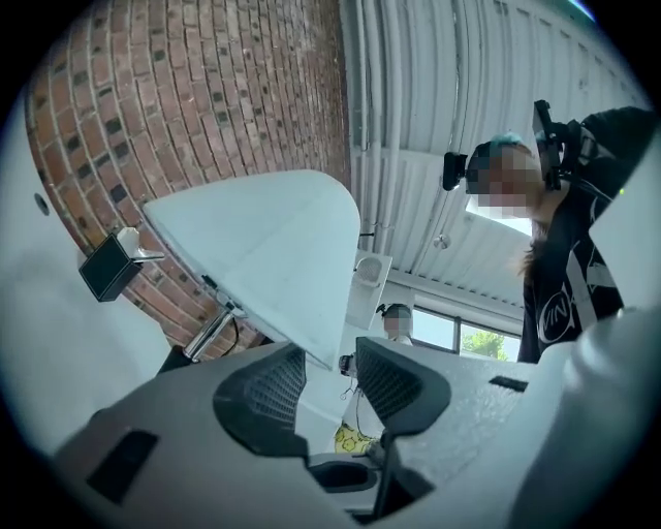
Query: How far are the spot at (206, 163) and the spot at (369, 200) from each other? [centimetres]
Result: 152.8
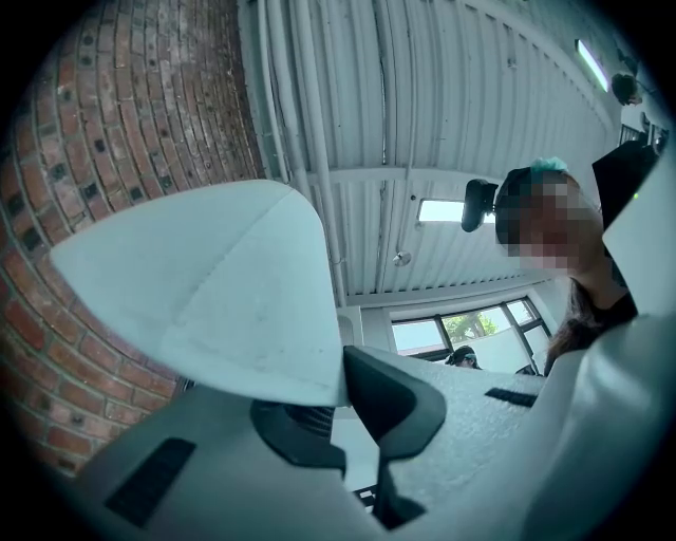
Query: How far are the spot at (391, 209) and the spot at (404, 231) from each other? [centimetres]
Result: 34.5
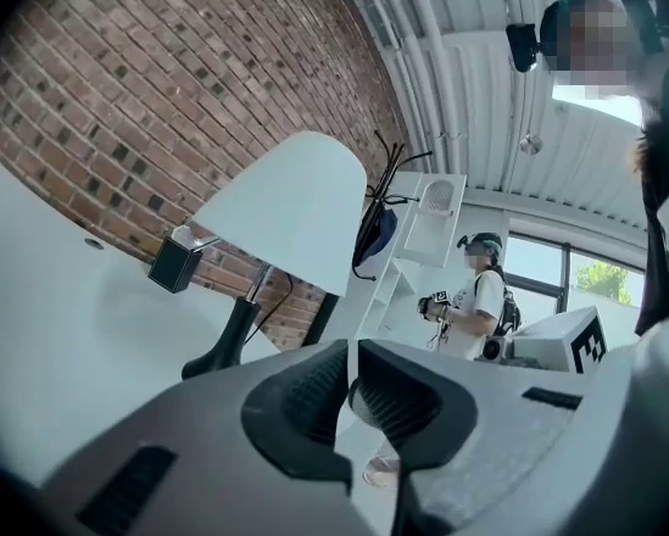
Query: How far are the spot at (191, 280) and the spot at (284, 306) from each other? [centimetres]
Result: 46.5
